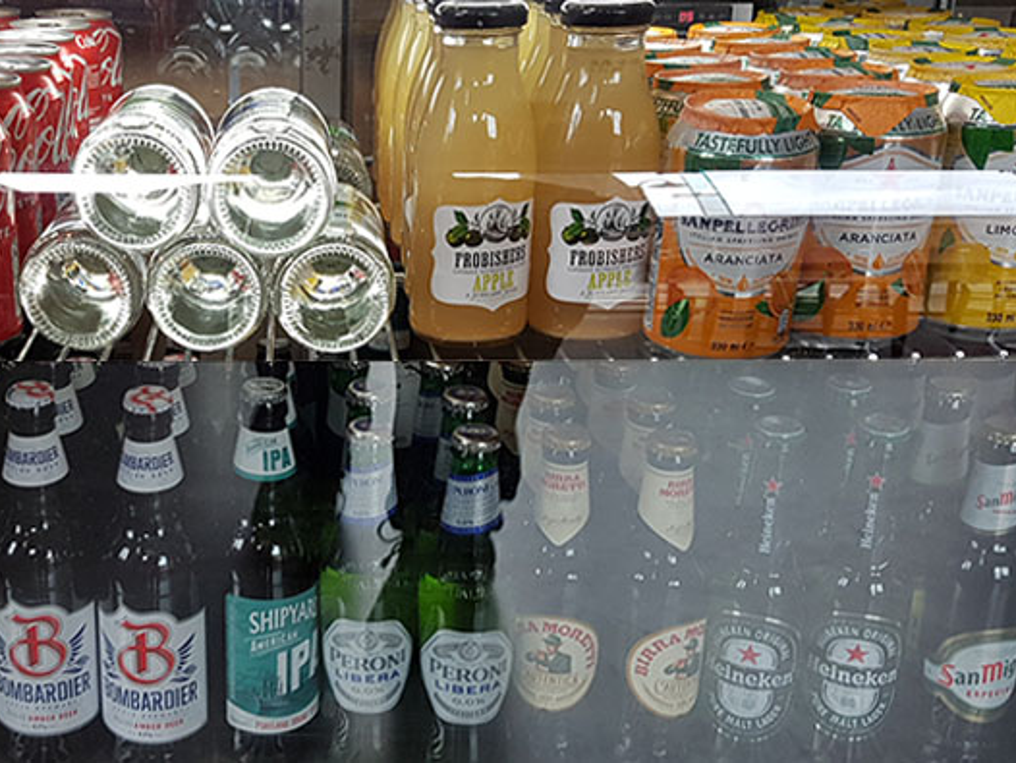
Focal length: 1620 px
Operator: What is the longest measurement of the green bottle label at [273, 661]?
Robot: approx. 75 mm
Operator: the depth at the green bottle label at [273, 661]?
Robot: approx. 901 mm
